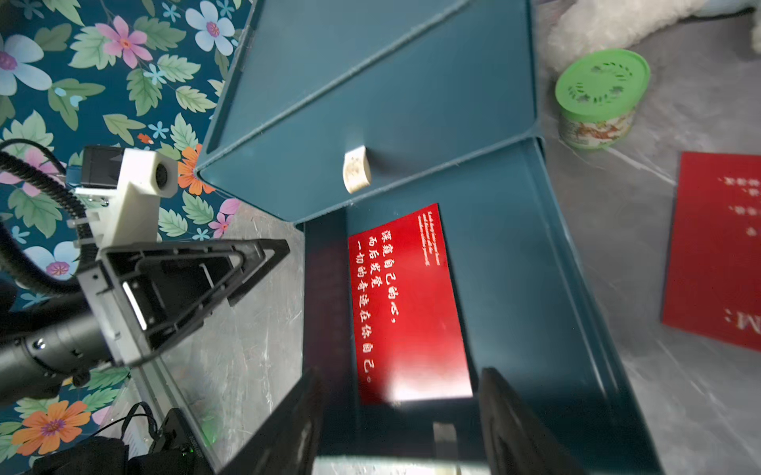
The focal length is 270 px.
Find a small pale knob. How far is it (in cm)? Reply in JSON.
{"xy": [358, 179], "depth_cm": 13.6}
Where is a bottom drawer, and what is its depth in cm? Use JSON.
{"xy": [566, 390], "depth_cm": 15.8}
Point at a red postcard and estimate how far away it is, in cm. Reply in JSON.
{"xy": [408, 335], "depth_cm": 21.6}
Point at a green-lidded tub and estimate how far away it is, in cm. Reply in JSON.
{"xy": [601, 86], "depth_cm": 23.5}
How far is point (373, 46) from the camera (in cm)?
10.8
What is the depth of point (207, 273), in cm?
18.9
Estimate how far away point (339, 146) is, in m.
0.143
